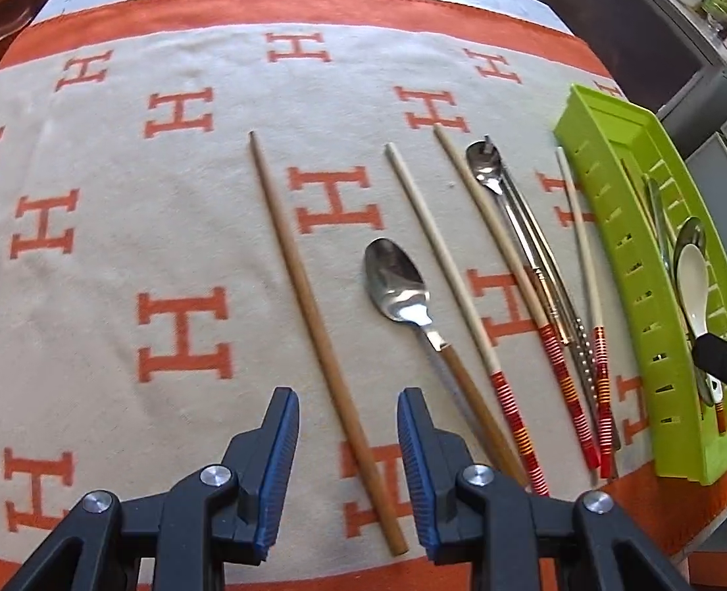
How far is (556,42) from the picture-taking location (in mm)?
372

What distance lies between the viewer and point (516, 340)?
0.694ft

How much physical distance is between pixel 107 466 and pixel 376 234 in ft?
0.59

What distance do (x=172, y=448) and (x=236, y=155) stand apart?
0.16 meters

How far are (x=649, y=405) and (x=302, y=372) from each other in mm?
223

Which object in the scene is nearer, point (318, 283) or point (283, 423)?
point (283, 423)

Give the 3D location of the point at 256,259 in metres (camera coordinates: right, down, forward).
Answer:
(-0.054, -0.018, 0.198)

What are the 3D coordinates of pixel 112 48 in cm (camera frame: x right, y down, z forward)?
(-20.4, -20.3, 23.8)

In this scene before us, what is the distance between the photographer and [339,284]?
20.3 cm

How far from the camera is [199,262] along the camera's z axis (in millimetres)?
191

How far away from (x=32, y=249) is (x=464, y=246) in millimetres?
252

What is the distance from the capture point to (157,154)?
21.0 centimetres

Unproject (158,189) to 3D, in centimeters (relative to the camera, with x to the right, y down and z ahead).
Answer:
(-11.5, -5.9, 20.1)

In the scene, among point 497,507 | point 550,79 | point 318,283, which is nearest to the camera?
point 497,507

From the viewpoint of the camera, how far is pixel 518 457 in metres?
0.19

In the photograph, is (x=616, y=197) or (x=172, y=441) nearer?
(x=172, y=441)

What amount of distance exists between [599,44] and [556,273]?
851mm

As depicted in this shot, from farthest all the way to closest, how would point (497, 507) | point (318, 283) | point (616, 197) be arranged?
point (616, 197) → point (318, 283) → point (497, 507)

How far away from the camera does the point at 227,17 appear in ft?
0.89

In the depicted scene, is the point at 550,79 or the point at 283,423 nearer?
the point at 283,423

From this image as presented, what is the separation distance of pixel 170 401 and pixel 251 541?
11.9cm

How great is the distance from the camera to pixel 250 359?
18.0 centimetres

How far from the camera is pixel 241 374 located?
17.7 cm
